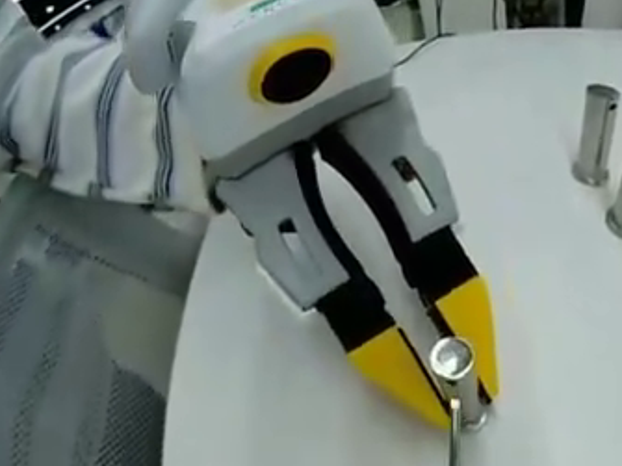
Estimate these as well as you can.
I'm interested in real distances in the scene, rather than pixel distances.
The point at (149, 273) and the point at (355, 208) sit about 158 millimetres from each other.
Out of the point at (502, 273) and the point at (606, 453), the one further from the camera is the point at (502, 273).
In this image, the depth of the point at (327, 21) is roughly 100 millimetres.
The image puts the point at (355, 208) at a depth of 260 millimetres.
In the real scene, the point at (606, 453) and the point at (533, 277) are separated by 97 millimetres, point to point.
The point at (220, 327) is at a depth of 242 millimetres.
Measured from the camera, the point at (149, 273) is 279 millimetres away.
